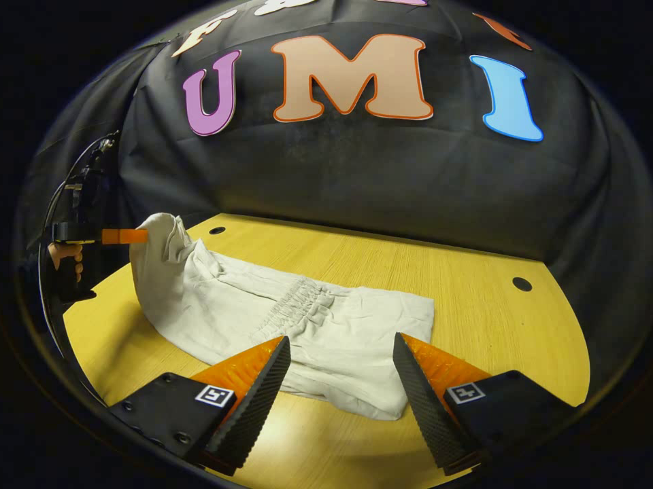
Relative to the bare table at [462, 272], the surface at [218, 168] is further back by 20 centimetres.
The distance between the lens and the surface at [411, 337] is 12 centimetres.
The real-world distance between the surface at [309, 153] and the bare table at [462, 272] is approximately 49 centimetres.
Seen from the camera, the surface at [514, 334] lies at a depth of 23 centimetres.
